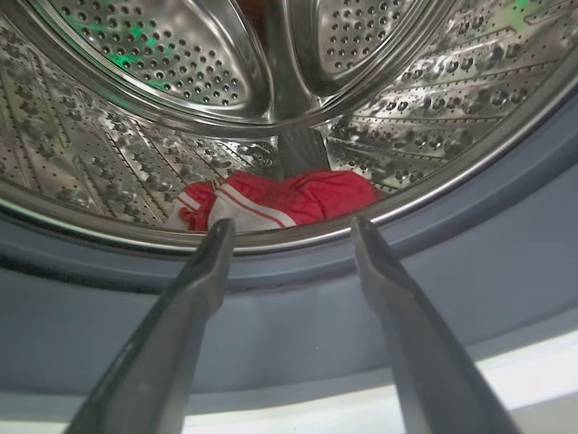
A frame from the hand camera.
**How far from the camera would you say the grey seal at (518, 240) is, in centimeters? Number only.**
13.9

**distance from the grey seal at (518, 240) to pixel (421, 217), in centimeters? Number only.**
5.4

**Does pixel (577, 190) appear deeper in the image than pixel (539, 380)? (Y/N)**
N

**Which has the larger depth value, pixel (421, 217) or pixel (352, 330)?**
pixel (421, 217)

**What distance separates pixel (268, 263) from the camera, in centimeters? Number only.**
19.0

